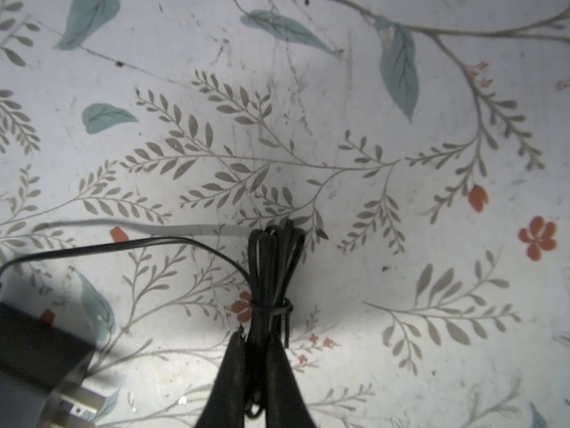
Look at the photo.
Along the camera's viewing axis, the black power adapter at pixel (1, 363) is 8 cm out.
Along the camera's viewing axis, the spot at (107, 59) is 9 cm out.
Along the camera's viewing axis, the spot at (203, 230) is 10 cm out.
Along the camera's viewing axis, the spot at (200, 237) is 10 cm out.
Along the camera's viewing axis, the spot at (32, 152) is 9 cm out.
Along the camera's viewing axis, the spot at (267, 284) is 9 cm out.
The depth at the spot at (269, 279) is 9 cm.
The spot at (225, 360) is at a depth of 7 cm.
